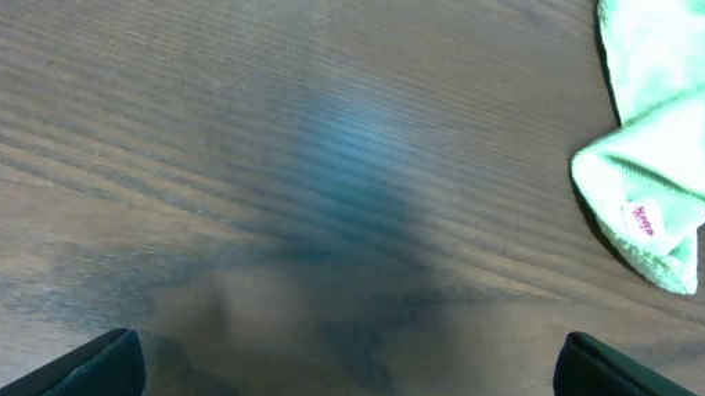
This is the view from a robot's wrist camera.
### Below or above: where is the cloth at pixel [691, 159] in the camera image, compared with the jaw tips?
above

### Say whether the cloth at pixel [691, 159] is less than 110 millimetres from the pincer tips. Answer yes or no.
no

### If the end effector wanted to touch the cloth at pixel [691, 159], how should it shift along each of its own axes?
196 millimetres right; 21 millimetres down; 165 millimetres forward

